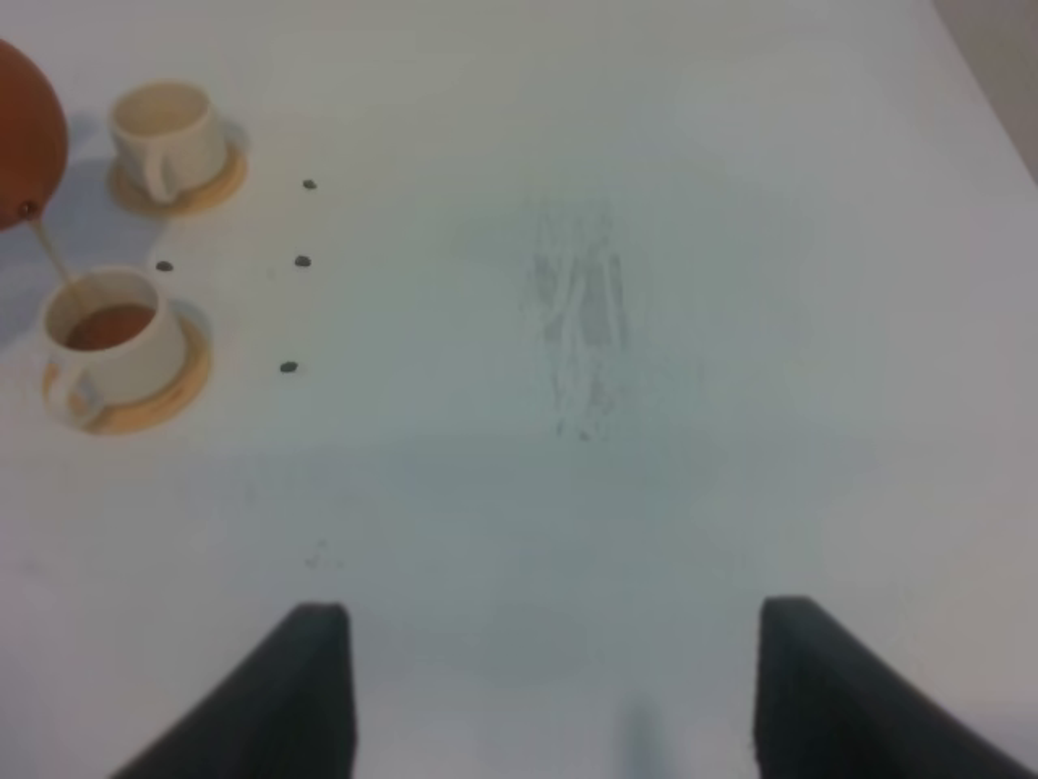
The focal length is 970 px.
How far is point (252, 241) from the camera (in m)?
0.517
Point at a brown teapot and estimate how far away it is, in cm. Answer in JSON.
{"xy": [34, 133], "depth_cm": 39.0}
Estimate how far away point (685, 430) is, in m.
0.437
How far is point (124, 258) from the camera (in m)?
0.508
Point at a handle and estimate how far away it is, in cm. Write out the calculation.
Location: (73, 398)
Edges: (49, 409), (92, 387)
Span in the image = √((92 − 49)² + (409 − 387)²) = 48 px
True span ≈ 2.2 cm
Distance from the camera = focal length × true span / span in the image = 970 × 2.2 / 48 = 44.5 cm
